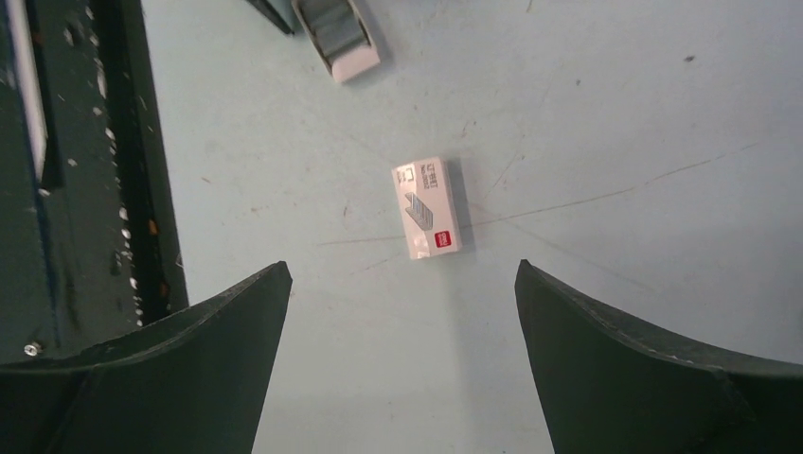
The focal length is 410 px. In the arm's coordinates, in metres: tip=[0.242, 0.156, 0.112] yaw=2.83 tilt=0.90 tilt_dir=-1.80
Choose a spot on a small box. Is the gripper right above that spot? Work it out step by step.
Small box: at (419, 177)
Spot straight below the gripper: (415, 256)
Error right in the picture ≈ 0.003 m
Error up in the picture ≈ 0.044 m
Picture right, in the arm's axes = (cos(yaw), sin(yaw)) = (cos(2.83), sin(2.83)) = (-0.952, 0.307)
Picture up, in the arm's axes = (-sin(yaw), cos(yaw)) = (-0.307, -0.952)
Move = error right * picture right + error up * picture up = 0.003 * (-0.952, 0.307) + 0.044 * (-0.307, -0.952) = (-0.016, -0.041) m
Target = tip + move = (0.242, 0.156) + (-0.016, -0.041) = (0.226, 0.115) m
Distance to move = sqrt((-0.016)^2 + (-0.041)^2) = 0.044 m
Lined up (within 0.02 m)? 0.044 >= 0.02, so no
